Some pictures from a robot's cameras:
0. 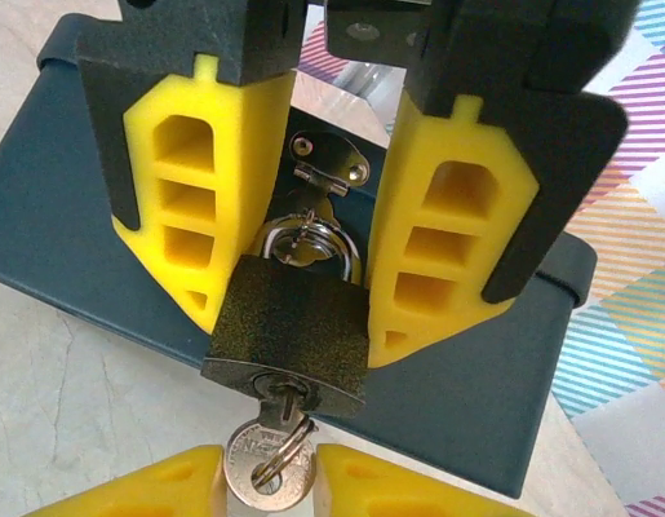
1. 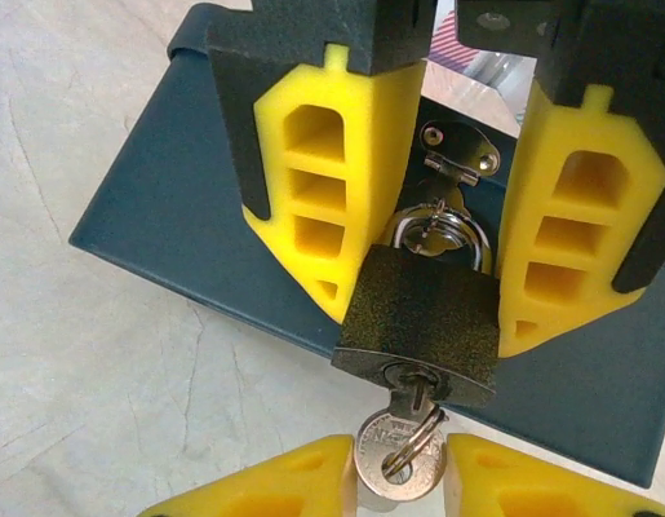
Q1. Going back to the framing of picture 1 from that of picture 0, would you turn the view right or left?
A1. left

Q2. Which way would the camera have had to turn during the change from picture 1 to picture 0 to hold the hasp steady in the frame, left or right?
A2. left

